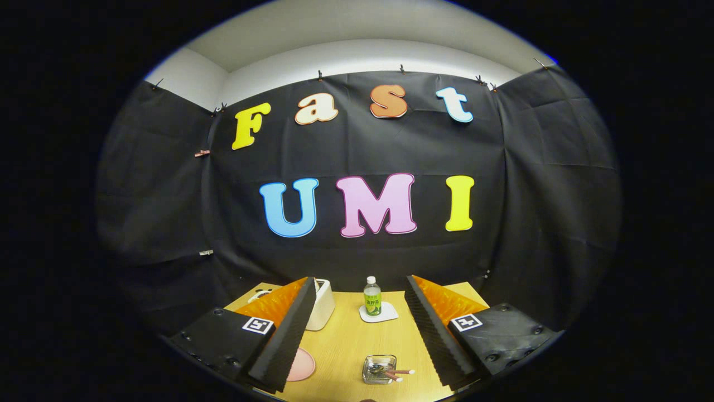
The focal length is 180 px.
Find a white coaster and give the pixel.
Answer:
(386, 314)

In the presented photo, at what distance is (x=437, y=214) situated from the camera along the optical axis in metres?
0.840

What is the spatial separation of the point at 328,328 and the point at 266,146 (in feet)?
3.513

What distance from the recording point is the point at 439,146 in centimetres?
81.0

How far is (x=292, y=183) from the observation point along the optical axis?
887 mm

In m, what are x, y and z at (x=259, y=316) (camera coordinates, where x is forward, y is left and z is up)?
(0.075, 0.060, -0.071)

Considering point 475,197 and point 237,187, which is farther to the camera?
point 237,187

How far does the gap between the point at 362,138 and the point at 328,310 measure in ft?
2.930

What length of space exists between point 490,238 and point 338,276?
874 mm

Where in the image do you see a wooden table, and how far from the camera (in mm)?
[346, 340], 459 mm

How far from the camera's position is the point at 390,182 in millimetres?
845

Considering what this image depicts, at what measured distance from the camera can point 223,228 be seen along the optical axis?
95.5 centimetres

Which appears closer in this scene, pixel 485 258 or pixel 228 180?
pixel 485 258

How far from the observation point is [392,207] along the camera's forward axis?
0.854m

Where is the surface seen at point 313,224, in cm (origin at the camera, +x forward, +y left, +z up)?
(89.4, 24.7, -9.2)

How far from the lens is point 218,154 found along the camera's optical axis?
36.10 inches

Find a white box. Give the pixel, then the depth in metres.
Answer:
(322, 304), 0.566 metres

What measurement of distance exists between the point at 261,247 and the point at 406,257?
0.818 m

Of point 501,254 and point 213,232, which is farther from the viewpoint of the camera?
point 213,232

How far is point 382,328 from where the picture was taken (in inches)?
20.51
